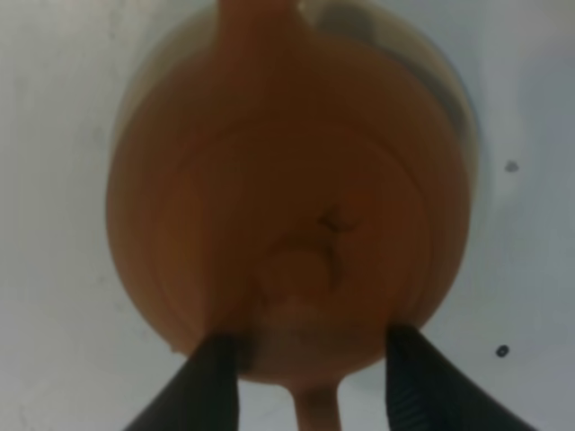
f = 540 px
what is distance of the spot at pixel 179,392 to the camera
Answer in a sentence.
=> From the lens, the spot at pixel 179,392 is about 9 cm away.
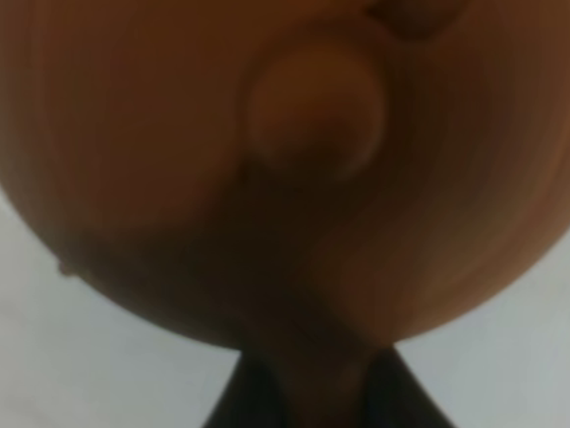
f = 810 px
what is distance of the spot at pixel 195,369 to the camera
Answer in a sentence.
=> From the lens, the spot at pixel 195,369 is about 19 cm away.
